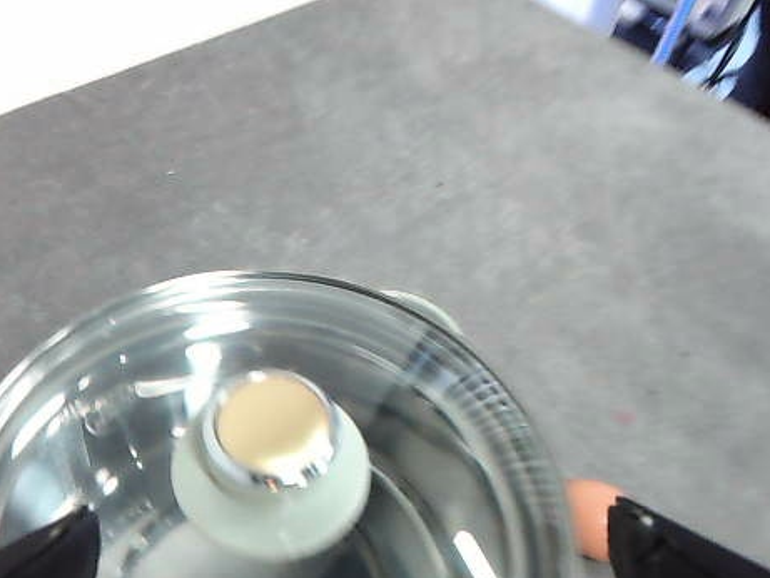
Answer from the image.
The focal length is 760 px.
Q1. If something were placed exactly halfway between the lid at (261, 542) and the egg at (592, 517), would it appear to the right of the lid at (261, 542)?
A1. yes

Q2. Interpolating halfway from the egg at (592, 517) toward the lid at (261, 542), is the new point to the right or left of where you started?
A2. left

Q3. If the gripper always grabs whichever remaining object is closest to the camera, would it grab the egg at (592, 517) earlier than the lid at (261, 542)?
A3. no

